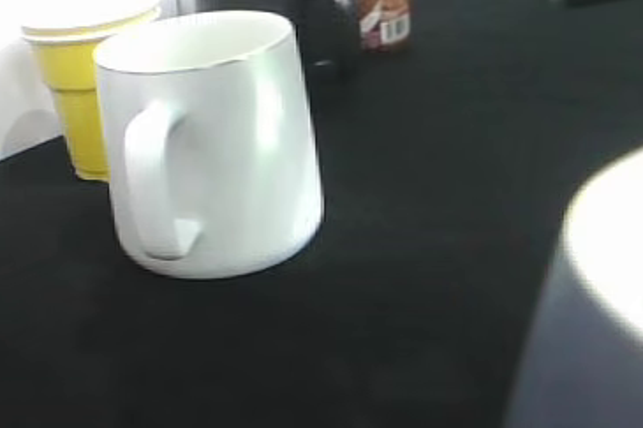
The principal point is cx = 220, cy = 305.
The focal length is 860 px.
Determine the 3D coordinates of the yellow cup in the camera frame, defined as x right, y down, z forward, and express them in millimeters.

(-72, -118, 405)

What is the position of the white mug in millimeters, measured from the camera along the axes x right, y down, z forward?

(-6, -74, 301)

